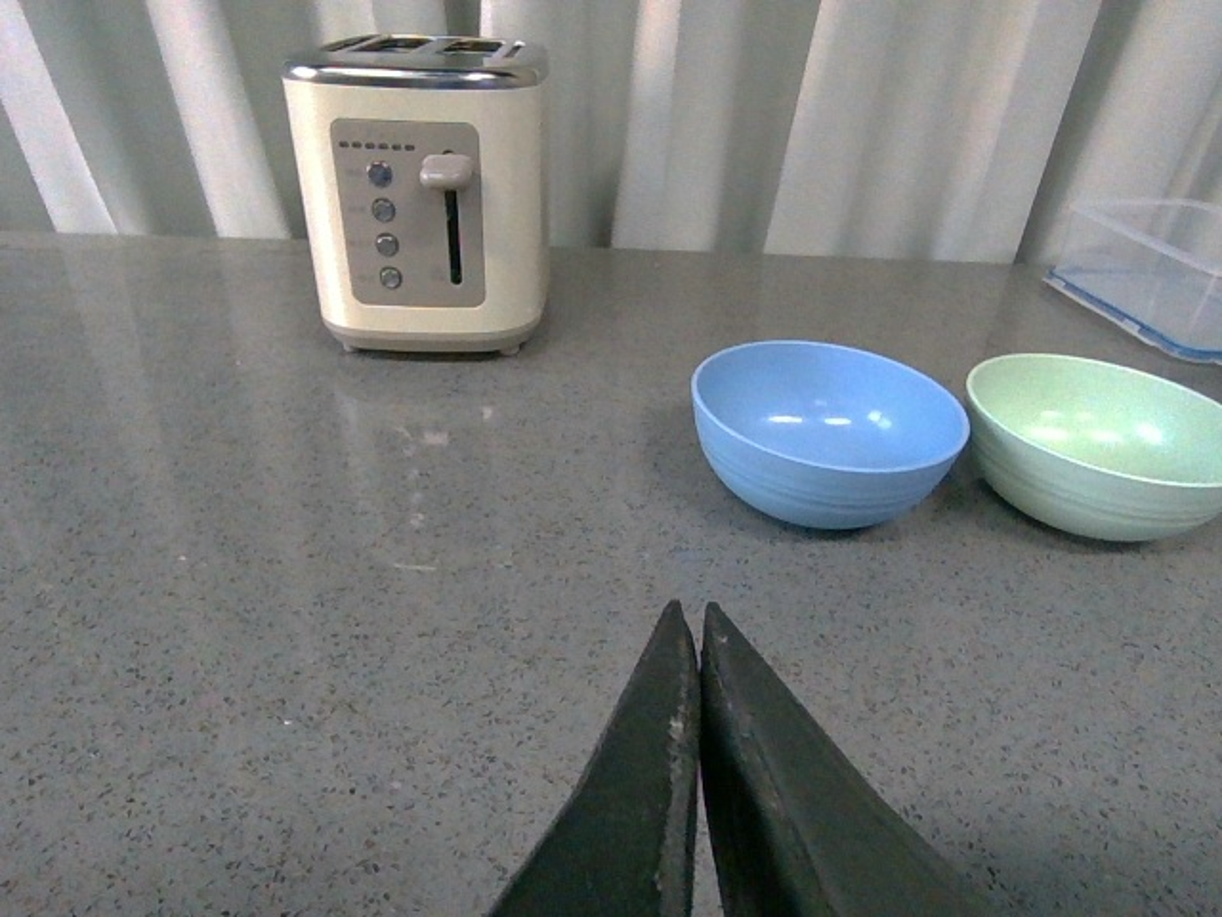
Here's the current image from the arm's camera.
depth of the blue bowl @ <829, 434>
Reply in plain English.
The blue bowl @ <829, 434> sits about 16.7 inches away.

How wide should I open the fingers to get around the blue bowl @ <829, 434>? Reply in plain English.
It's about 4.5 inches across.

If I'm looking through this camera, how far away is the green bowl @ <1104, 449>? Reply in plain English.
Its depth is about 16.8 inches.

